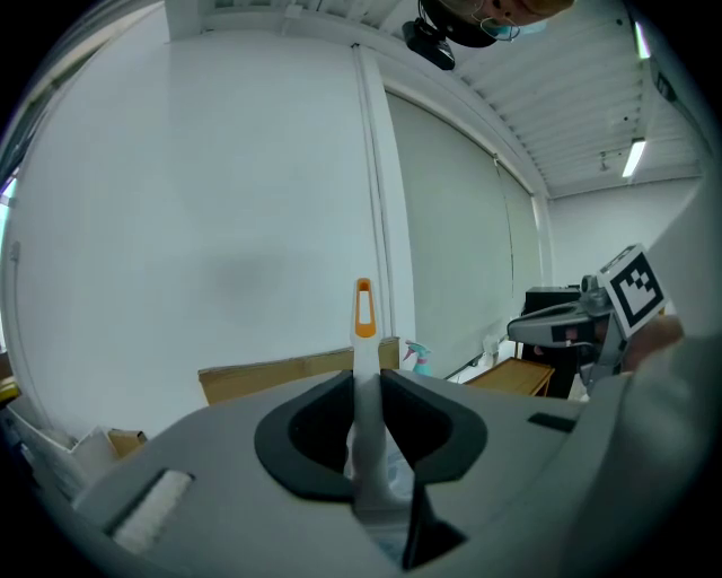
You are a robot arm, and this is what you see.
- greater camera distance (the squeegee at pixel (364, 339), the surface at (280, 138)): The surface at (280, 138).
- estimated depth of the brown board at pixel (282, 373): 407 mm.
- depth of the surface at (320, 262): 475 mm.
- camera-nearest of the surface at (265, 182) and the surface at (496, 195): The surface at (265, 182).
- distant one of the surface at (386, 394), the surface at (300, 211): The surface at (300, 211).
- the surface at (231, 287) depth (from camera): 372 mm.
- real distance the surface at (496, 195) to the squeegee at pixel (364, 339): 2140 mm.
